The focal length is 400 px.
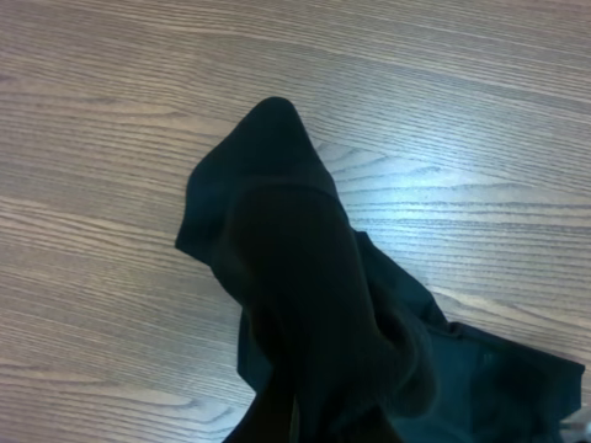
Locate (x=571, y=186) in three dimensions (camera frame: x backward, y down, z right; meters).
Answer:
(-0.387, -0.036, 0.280)

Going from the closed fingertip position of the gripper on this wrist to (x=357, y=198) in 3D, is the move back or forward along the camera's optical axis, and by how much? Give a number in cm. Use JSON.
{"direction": "forward", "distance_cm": 30.4}

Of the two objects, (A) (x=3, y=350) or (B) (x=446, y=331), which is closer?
(B) (x=446, y=331)

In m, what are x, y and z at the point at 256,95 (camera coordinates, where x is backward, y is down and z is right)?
(-0.403, -0.126, -0.038)

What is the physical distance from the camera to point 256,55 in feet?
1.318

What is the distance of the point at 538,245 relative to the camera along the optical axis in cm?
39.0

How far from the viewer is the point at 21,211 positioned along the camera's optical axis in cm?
41.8

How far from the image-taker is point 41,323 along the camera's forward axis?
0.420 meters

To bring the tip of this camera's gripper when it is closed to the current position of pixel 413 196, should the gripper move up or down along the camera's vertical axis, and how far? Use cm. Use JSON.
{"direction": "up", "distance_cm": 5.9}

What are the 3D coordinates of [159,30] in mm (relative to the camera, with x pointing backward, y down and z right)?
(-407, -192, -136)

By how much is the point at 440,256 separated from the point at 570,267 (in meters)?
0.134

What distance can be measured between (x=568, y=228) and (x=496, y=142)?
0.374 ft

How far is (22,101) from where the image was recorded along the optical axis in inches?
16.36

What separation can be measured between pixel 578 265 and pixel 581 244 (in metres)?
0.022

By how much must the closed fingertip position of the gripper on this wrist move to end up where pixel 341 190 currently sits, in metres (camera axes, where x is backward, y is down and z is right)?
(-0.305, -0.065, 0.042)

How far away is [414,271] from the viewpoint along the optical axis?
398 mm

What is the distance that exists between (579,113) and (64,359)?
1.905ft

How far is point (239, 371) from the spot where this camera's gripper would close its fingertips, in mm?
338

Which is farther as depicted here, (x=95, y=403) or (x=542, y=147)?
(x=95, y=403)

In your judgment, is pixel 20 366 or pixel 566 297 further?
pixel 20 366

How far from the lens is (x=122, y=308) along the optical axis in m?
0.415

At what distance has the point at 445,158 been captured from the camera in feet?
1.291

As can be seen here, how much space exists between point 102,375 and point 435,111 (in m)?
0.432

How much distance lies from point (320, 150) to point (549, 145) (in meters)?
0.231

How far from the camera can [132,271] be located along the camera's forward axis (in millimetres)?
414
